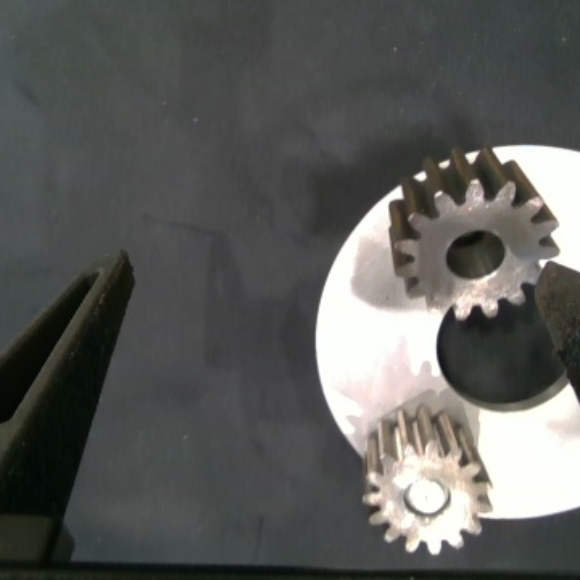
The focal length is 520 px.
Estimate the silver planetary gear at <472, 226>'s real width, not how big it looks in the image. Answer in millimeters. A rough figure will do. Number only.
40

